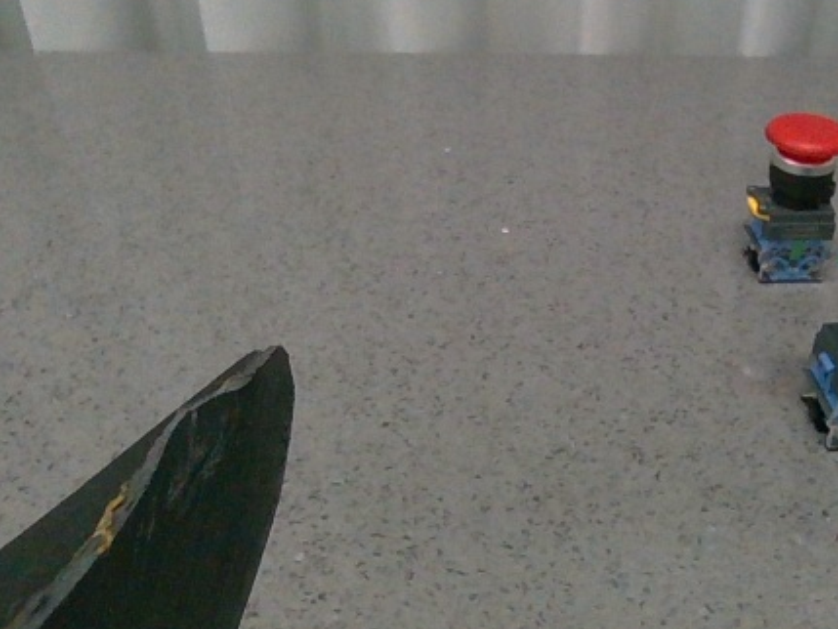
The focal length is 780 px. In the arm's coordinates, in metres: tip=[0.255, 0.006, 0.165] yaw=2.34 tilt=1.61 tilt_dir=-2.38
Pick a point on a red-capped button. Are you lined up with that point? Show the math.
Red-capped button: pixel (809, 139)
Going straight down, the gripper lands: below the picture
Gap right in the picture ≈ 0.120 m
Gap up in the picture ≈ 0.242 m
Picture right, in the arm's axes = (cos(yaw), sin(yaw)) = (cos(2.34), sin(2.34)) = (-0.696, 0.718)
Picture up, in the arm's axes = (-sin(yaw), cos(yaw)) = (-0.718, -0.696)
Move = gap right × picture right + gap up × picture up = 0.120 × (-0.696, 0.718) + 0.242 × (-0.718, -0.696) = (-0.257, -0.082) m
Goal = tip + move = (0.255, 0.006) + (-0.257, -0.082) = (-0.002, -0.076) m
Distance to move = √((-0.257)² + (-0.082)²) = 0.270 m
Lined up (within 0.02 m)? 0.270 ≥ 0.02, so no
